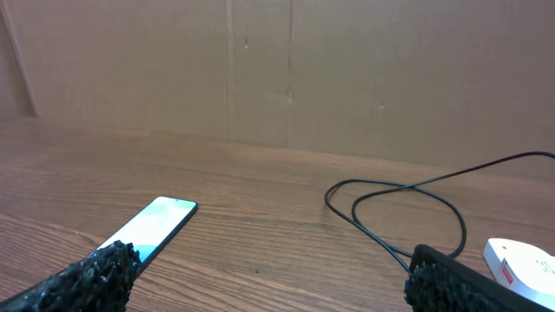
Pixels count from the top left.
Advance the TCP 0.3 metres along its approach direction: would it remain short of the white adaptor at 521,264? no
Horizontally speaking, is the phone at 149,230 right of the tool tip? no
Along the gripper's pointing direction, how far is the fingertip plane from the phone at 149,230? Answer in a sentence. The remaining forward travel before the fingers are even with the phone at 149,230 is 228 millimetres.
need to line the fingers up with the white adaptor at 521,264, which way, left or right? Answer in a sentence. In this image, the white adaptor at 521,264 sits on the gripper's right.
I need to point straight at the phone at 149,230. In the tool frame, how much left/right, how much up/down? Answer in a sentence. It's 171 millimetres left and 179 millimetres down in the gripper's frame.
